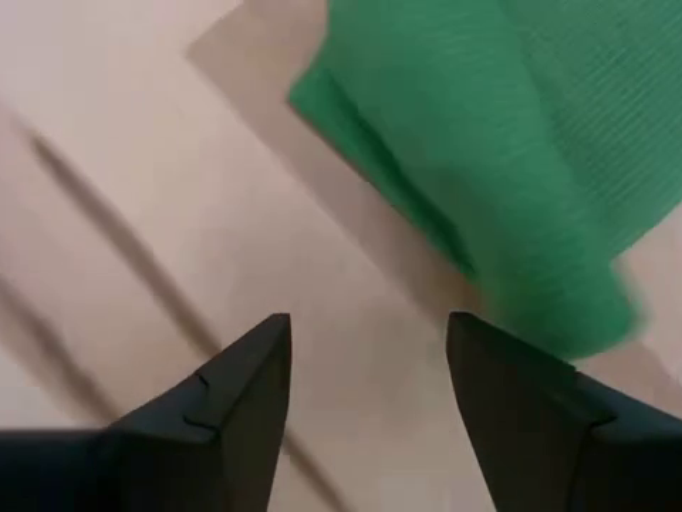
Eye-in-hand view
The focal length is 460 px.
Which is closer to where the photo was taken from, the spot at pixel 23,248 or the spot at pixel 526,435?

the spot at pixel 526,435

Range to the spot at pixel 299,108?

roughly 0.134 m

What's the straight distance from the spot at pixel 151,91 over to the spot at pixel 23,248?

roughly 0.055 m

